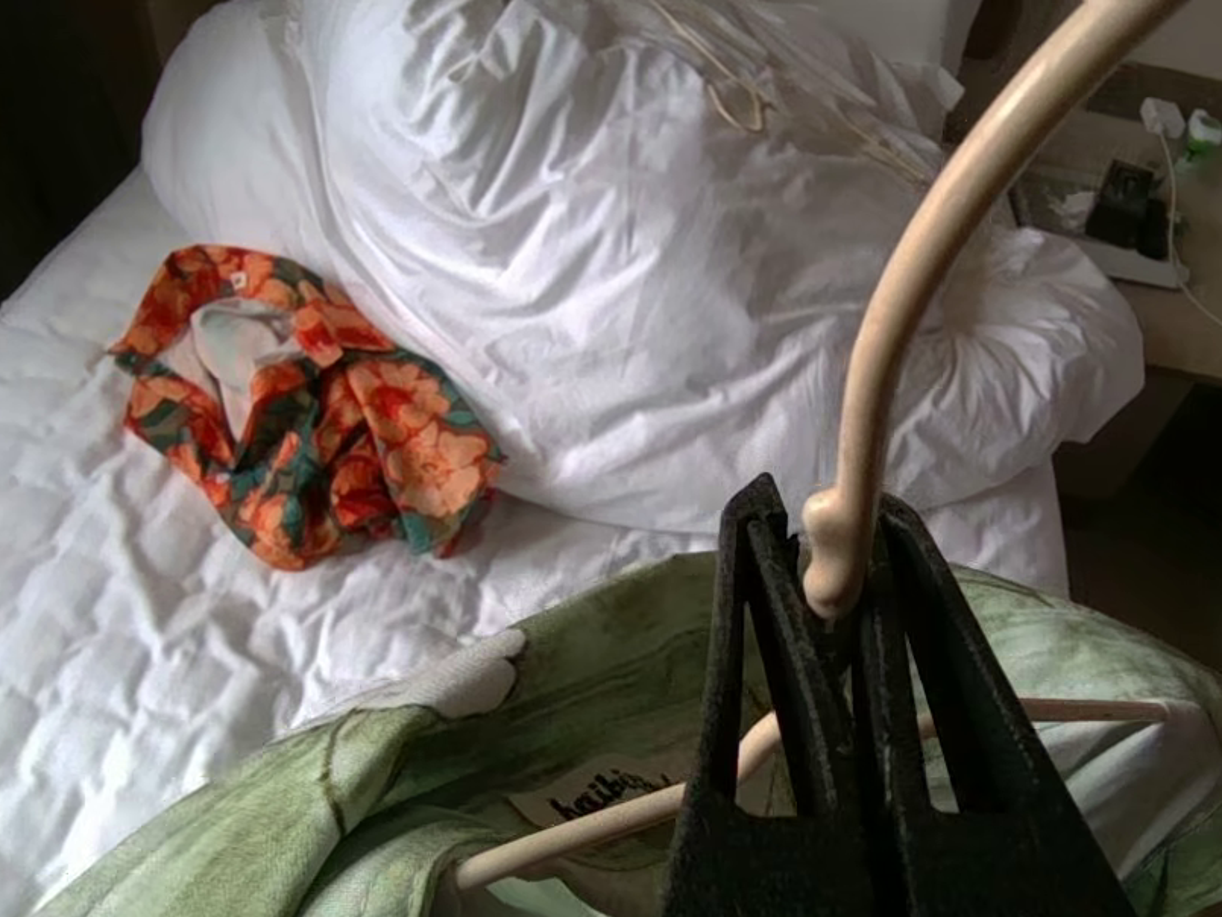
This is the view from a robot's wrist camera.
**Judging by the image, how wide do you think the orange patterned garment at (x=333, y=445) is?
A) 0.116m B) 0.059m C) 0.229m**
C) 0.229m

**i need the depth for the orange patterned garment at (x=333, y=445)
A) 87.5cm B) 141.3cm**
A) 87.5cm

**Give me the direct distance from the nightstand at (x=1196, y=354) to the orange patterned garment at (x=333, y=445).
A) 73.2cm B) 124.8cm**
B) 124.8cm

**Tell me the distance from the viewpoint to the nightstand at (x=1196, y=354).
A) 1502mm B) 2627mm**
A) 1502mm

